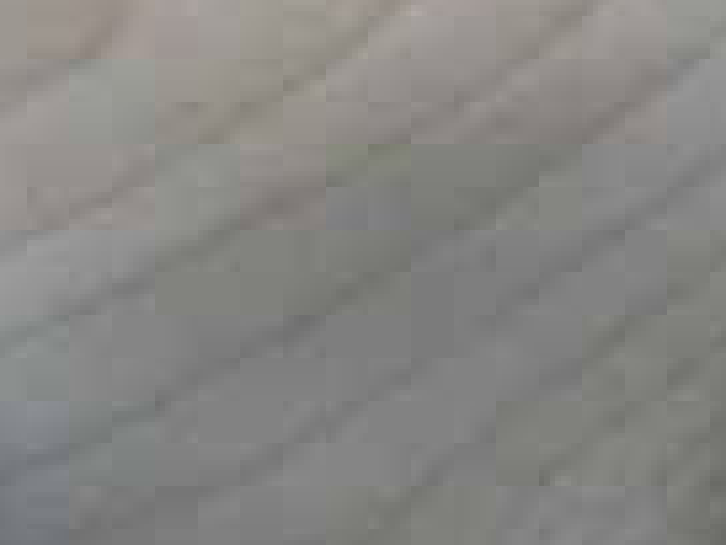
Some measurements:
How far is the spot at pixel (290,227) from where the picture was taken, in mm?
142
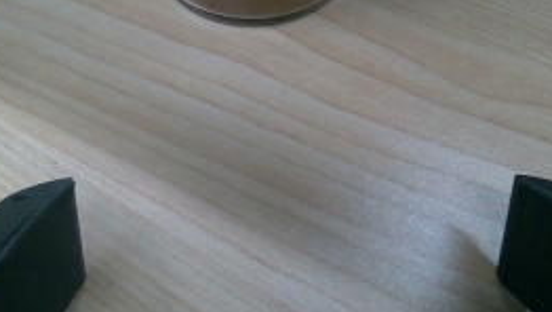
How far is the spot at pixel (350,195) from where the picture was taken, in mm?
93
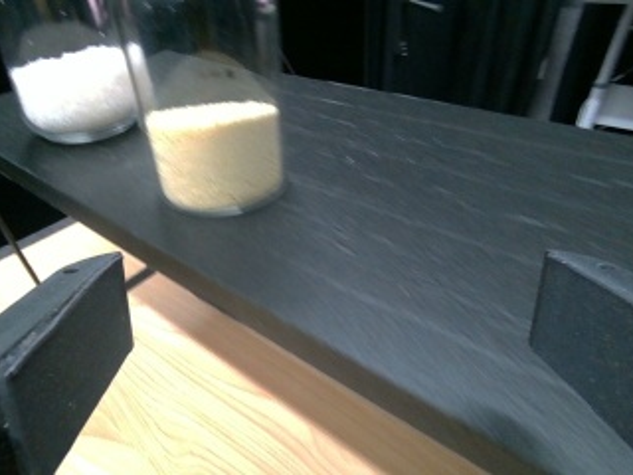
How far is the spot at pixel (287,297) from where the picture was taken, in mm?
132
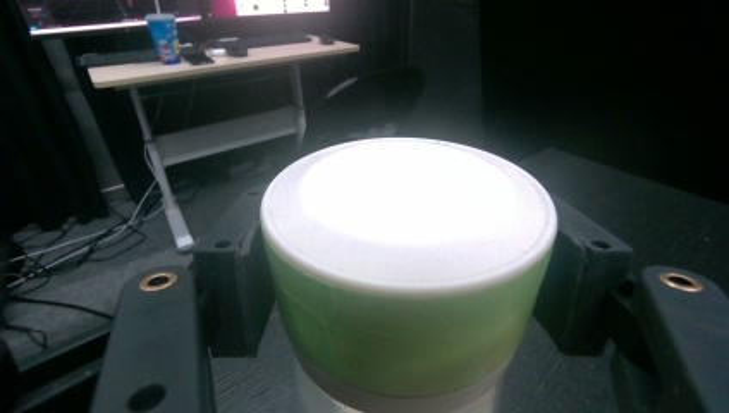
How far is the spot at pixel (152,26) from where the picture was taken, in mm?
1387
